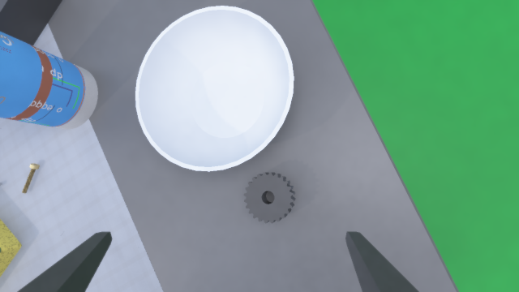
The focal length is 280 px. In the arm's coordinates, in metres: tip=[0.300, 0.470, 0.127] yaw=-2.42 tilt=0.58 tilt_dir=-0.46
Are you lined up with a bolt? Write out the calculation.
Bolt: pixel (30, 176)
Going straight down, the gripper lands at: (277, 205)
Error right in the image ≈ -0.252 m
Error up in the image ≈ 0.021 m
Image right, in the arm's axes = (cos(yaw), sin(yaw)) = (cos(-2.42), sin(-2.42)) = (-0.751, -0.661)
Image up, in the arm's axes = (-sin(yaw), cos(yaw)) = (0.661, -0.751)
Move = error right · image right + error up · image up = -0.252 · (-0.751, -0.661) + 0.021 · (0.661, -0.751) = (0.203, 0.151) m
New position = tip + move = (0.300, 0.470) + (0.203, 0.151) = (0.503, 0.621) m
Length of the move = √(0.203² + 0.151²) = 0.253 m
Lined up (within 0.02 m)? 0.253 ≥ 0.02, so no
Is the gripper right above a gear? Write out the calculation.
Gear: pixel (261, 198)
Going straight down, the gripper lands at: (277, 205)
Error right in the image ≈ -0.014 m
Error up in the image ≈ 0.004 m
Image right, in the arm's axes = (cos(yaw), sin(yaw)) = (cos(-2.42), sin(-2.42)) = (-0.751, -0.661)
Image up, in the arm's axes = (-sin(yaw), cos(yaw)) = (0.661, -0.751)
Move = error right · image right + error up · image up = -0.014 · (-0.751, -0.661) + 0.004 · (0.661, -0.751) = (0.013, 0.006) m
New position = tip + move = (0.300, 0.470) + (0.013, 0.006) = (0.313, 0.476) m
Length of the move = √(0.013² + 0.006²) = 0.014 m
Lined up (within 0.02 m)? 0.014 < 0.02, so yes
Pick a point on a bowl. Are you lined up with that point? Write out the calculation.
Bowl: pixel (214, 88)
Going straight down, the gripper lands at: (277, 205)
Error right in the image ≈ -0.057 m
Error up in the image ≈ 0.097 m
Image right, in the arm's axes = (cos(yaw), sin(yaw)) = (cos(-2.42), sin(-2.42)) = (-0.751, -0.661)
Image up, in the arm's axes = (-sin(yaw), cos(yaw)) = (0.661, -0.751)
Move = error right · image right + error up · image up = -0.057 · (-0.751, -0.661) + 0.097 · (0.661, -0.751) = (0.107, -0.035) m
New position = tip + move = (0.300, 0.470) + (0.107, -0.035) = (0.407, 0.435) m
Length of the move = √(0.107² + (-0.035)²) = 0.113 m
Lined up (within 0.02 m)? 0.113 ≥ 0.02, so no
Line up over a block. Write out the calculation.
Block: pixel (26, 18)
Going straight down, the gripper lands at: (277, 205)
Error right in the image ≈ -0.257 m
Error up in the image ≈ 0.181 m
Image right, in the arm's axes = (cos(yaw), sin(yaw)) = (cos(-2.42), sin(-2.42)) = (-0.751, -0.661)
Image up, in the arm's axes = (-sin(yaw), cos(yaw)) = (0.661, -0.751)
Move = error right · image right + error up · image up = -0.257 · (-0.751, -0.661) + 0.181 · (0.661, -0.751) = (0.313, 0.034) m
New position = tip + move = (0.300, 0.470) + (0.313, 0.034) = (0.613, 0.504) m
Length of the move = √(0.313² + 0.034²) = 0.315 m
Lined up before the move (within 0.02 m)? 0.315 ≥ 0.02, so no
